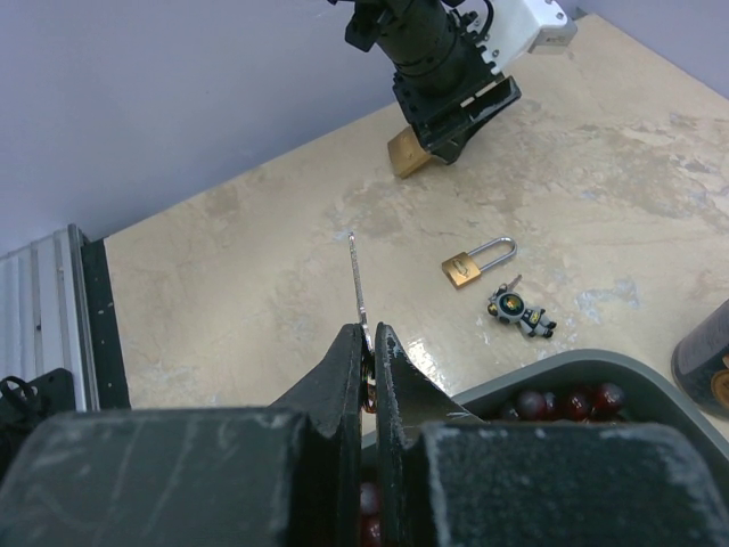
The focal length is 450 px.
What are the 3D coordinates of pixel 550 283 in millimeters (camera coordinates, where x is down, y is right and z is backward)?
(3, 164, -413)

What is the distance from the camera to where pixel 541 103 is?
0.529 m

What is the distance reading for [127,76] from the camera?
0.449 metres

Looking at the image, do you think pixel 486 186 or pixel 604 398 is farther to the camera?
pixel 486 186

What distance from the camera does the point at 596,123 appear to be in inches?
19.68

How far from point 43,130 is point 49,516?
1.825 ft

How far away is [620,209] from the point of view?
44.0 cm

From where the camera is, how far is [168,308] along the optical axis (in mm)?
471

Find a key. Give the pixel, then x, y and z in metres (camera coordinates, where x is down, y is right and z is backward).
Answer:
(518, 310), at (0.026, 0.125, -0.386)

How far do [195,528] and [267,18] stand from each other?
53.1 centimetres

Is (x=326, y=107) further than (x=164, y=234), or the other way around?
(x=326, y=107)

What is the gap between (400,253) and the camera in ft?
1.497

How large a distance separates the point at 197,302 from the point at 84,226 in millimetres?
218

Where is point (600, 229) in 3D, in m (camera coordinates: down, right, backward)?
(-0.049, 0.220, -0.432)

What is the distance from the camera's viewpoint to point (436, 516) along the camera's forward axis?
0.117 feet

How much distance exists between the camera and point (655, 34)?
533 millimetres

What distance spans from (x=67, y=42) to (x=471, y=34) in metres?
0.366

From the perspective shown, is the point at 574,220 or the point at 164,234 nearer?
the point at 574,220
